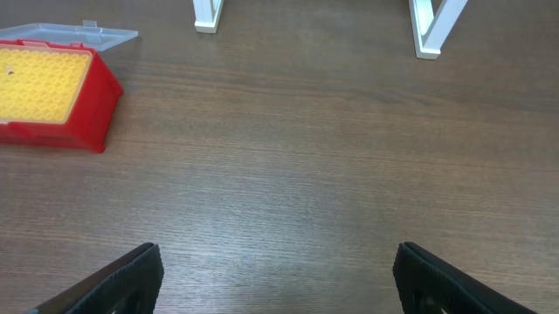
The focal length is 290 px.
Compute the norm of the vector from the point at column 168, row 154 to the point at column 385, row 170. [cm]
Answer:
22.8
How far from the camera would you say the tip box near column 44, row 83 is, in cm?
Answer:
25.4
